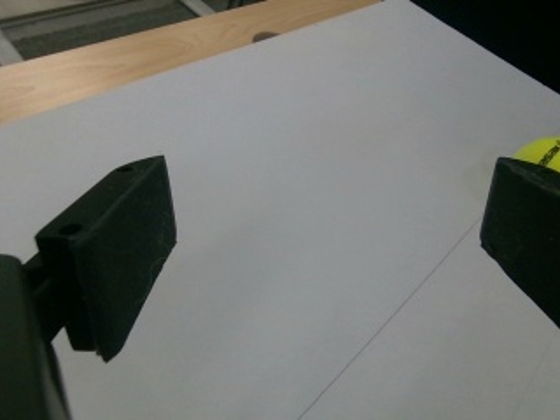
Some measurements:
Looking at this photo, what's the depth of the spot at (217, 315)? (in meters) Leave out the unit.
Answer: 0.235
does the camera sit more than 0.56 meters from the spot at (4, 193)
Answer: No
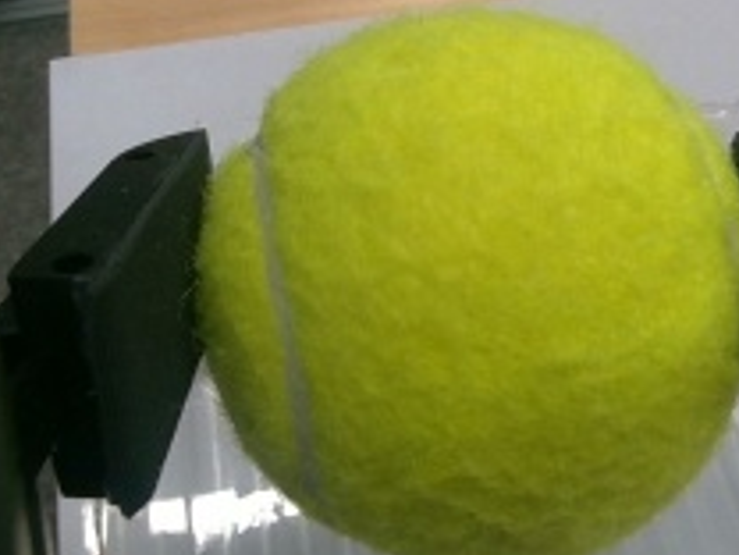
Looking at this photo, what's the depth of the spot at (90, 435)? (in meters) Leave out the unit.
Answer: 0.078
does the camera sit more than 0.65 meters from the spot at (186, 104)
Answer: No
